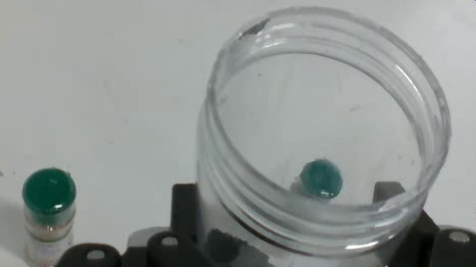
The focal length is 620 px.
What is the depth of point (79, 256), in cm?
14.2
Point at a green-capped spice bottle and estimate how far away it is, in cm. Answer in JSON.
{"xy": [49, 190], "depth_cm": 43.4}
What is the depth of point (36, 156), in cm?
56.2
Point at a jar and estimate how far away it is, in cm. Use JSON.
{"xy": [315, 88], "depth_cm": 18.2}
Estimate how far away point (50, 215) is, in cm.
43.0
